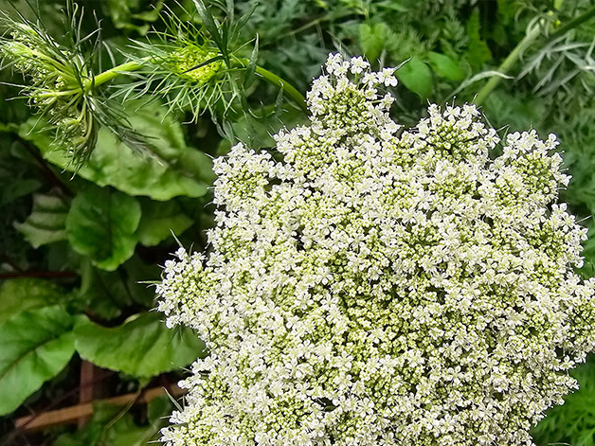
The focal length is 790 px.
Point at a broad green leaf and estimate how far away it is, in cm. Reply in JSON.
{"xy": [135, 166], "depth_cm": 35.5}
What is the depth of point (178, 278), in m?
0.297
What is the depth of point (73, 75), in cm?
27.0
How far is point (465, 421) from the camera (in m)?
0.287
